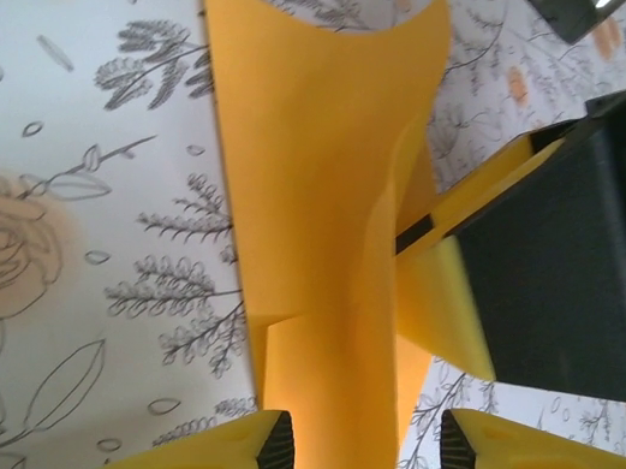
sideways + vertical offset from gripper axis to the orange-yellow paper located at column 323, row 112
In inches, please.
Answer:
left by 0.5 inches, up by 1.9 inches
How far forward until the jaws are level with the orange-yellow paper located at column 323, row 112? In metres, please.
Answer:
0.088 metres
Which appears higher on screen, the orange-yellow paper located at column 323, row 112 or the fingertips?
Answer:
the orange-yellow paper located at column 323, row 112
